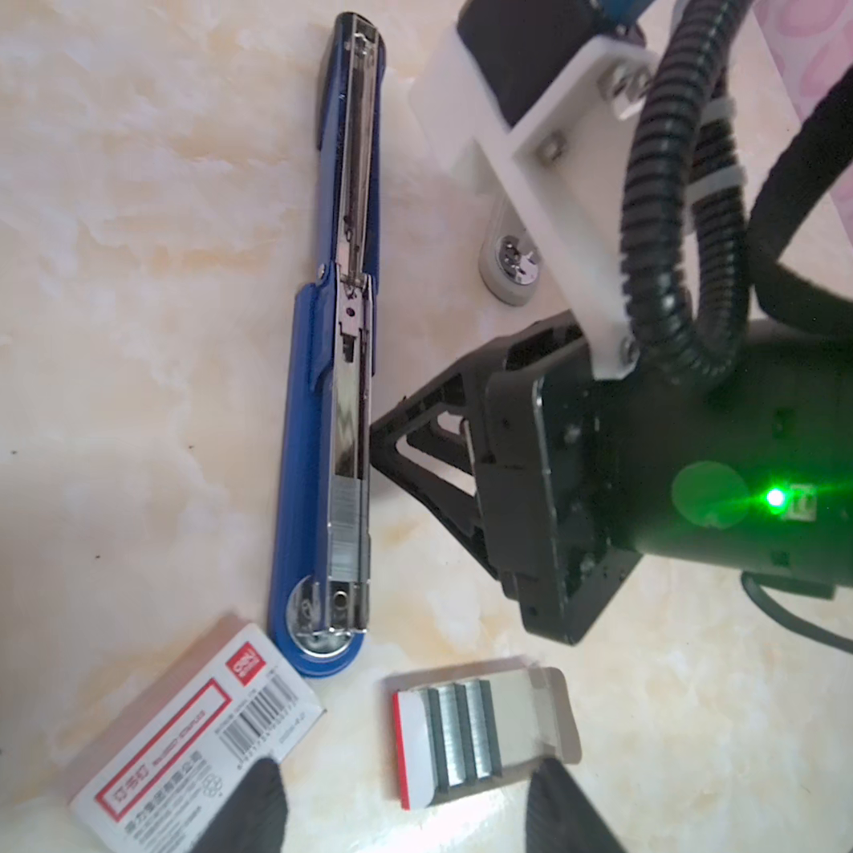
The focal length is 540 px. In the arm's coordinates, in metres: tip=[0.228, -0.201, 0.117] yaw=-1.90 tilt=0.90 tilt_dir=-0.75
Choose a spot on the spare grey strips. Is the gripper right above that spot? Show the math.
Spare grey strips: at (457, 732)
Spot straight below the gripper: (259, 741)
Error right in the picture ≈ 0.082 m
Error up in the picture ≈ -0.002 m
Picture right, in the arm's axes = (cos(yaw), sin(yaw)) = (cos(-1.90), sin(-1.90)) = (-0.323, -0.946)
Picture up, in the arm's axes = (-sin(yaw), cos(yaw)) = (0.946, -0.323)
Move = error right * picture right + error up * picture up = 0.082 * (-0.323, -0.946) + (-0.002) * (0.946, -0.323) = (-0.028, -0.077) m
Goal = tip + move = (0.228, -0.201) + (-0.028, -0.077) = (0.200, -0.278) m
Length of the move = sqrt((-0.028)^2 + (-0.077)^2) = 0.082 m
Lined up (within 0.02 m)? 0.082 >= 0.02, so no
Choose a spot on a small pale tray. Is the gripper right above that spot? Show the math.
Small pale tray: at (521, 716)
Spot straight below the gripper: (259, 741)
Error right in the picture ≈ 0.116 m
Error up in the picture ≈ 0.003 m
Picture right, in the arm's axes = (cos(yaw), sin(yaw)) = (cos(-1.90), sin(-1.90)) = (-0.323, -0.946)
Picture up, in the arm's axes = (-sin(yaw), cos(yaw)) = (0.946, -0.323)
Move = error right * picture right + error up * picture up = 0.116 * (-0.323, -0.946) + 0.003 * (0.946, -0.323) = (-0.035, -0.111) m
Goal = tip + move = (0.228, -0.201) + (-0.035, -0.111) = (0.193, -0.312) m
Length of the move = sqrt((-0.035)^2 + (-0.111)^2) = 0.116 m
Lined up (within 0.02 m)? 0.116 >= 0.02, so no
